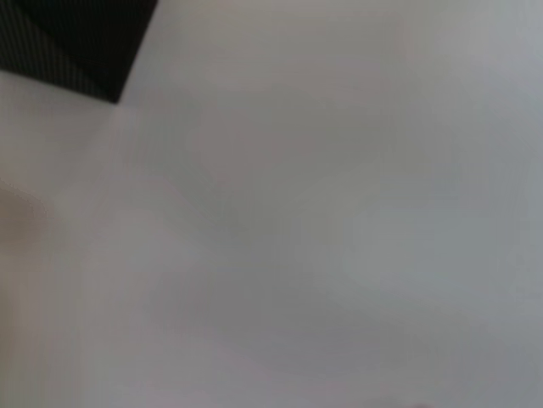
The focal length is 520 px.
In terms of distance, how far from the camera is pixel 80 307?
0.237 meters

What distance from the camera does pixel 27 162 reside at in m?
0.256

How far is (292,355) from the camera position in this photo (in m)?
0.222

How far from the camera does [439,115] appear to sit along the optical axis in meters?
0.238

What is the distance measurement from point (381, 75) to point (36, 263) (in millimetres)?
185

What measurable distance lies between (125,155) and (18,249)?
6.7cm

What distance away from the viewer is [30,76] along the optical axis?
0.843 ft

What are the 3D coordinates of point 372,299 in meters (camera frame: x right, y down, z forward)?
(0.046, 0.040, 0.223)

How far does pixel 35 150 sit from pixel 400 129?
6.96 inches

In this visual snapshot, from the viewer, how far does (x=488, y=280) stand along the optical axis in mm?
219

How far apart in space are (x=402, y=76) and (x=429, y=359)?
0.127m

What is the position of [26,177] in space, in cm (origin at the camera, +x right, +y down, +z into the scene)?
(-11.7, -1.4, 25.5)

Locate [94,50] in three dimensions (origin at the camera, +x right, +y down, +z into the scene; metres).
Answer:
(-0.072, -0.066, 0.220)

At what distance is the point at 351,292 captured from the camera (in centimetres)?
22.5

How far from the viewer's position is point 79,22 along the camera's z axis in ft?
0.673

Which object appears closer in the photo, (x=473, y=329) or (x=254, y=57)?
(x=473, y=329)

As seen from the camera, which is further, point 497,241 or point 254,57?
point 254,57

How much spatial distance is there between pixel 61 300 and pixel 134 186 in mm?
62

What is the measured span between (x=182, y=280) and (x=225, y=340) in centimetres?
3.3

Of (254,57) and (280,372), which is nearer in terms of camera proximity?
(280,372)

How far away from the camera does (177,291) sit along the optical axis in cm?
23.4
